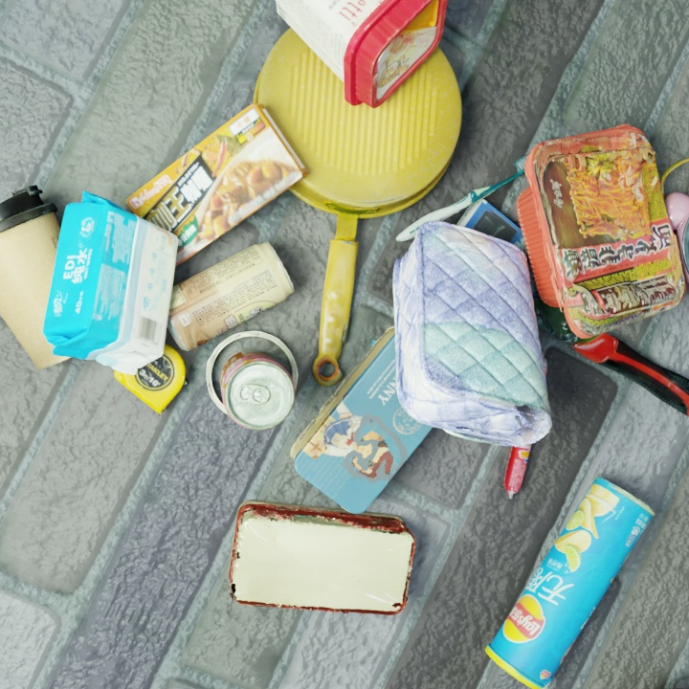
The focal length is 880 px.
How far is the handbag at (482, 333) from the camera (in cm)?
78.2
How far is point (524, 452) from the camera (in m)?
0.88
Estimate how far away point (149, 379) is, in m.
0.79
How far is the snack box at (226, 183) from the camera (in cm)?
78.4
